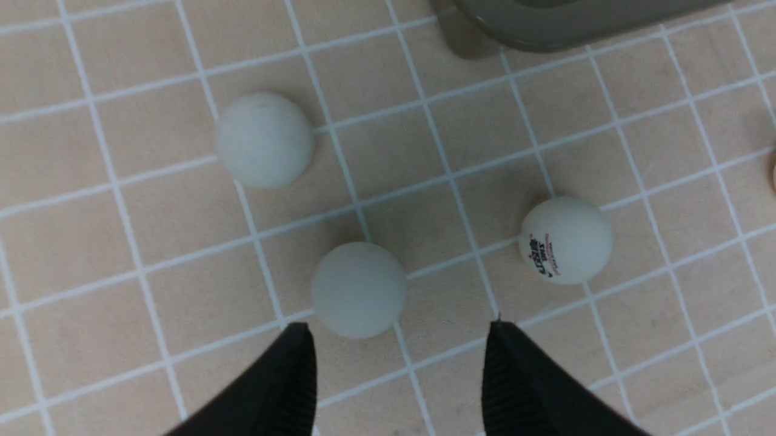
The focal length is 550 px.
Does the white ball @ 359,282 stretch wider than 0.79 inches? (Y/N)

Y

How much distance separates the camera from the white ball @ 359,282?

Roughly 8.4 inches.

